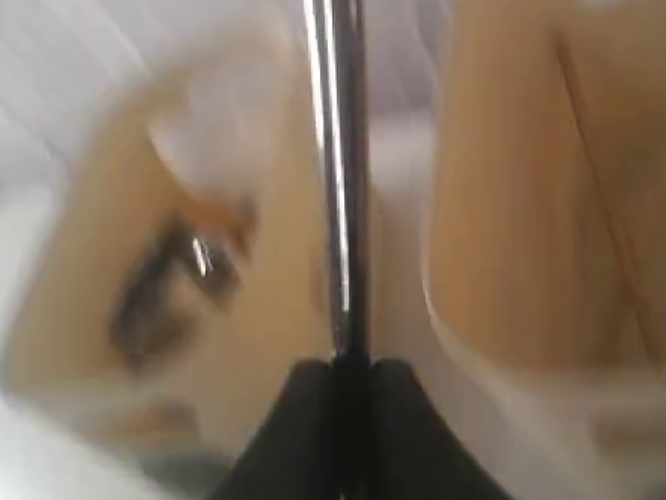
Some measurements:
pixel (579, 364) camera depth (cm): 39
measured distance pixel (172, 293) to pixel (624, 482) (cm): 28
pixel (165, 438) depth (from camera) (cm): 41
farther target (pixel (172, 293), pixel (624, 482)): pixel (172, 293)
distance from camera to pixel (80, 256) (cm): 45
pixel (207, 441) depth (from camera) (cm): 41
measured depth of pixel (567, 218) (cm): 43
